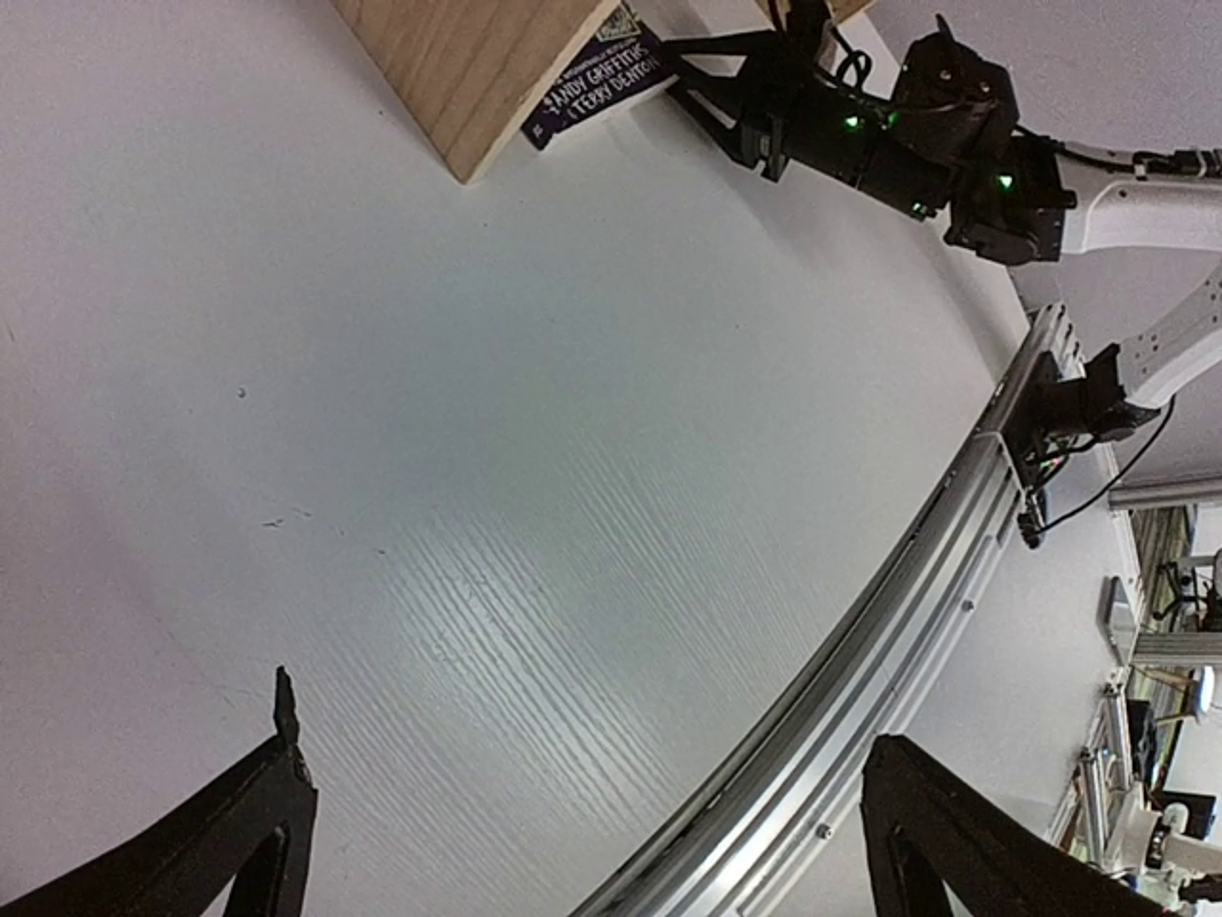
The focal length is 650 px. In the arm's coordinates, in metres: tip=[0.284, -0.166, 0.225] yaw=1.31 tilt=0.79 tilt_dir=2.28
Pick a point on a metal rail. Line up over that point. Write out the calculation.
Metal rail: pixel (898, 631)
Spot straight below the gripper: (361, 634)
Error right in the picture ~ 0.387 m
Error up in the picture ~ -0.021 m
Picture right, in the arm's axes = (cos(yaw), sin(yaw)) = (cos(1.31), sin(1.31)) = (0.258, 0.966)
Picture up, in the arm's axes = (-sin(yaw), cos(yaw)) = (-0.966, 0.258)
Move = error right * picture right + error up * picture up = 0.387 * (0.258, 0.966) + (-0.021) * (-0.966, 0.258) = (0.120, 0.368) m
New position = tip + move = (0.284, -0.166) + (0.120, 0.368) = (0.404, 0.202) m
Distance to move = sqrt(0.120**2 + 0.368**2) = 0.387 m
Lined up before moving (within 0.02 m)? 0.387 >= 0.02, so no
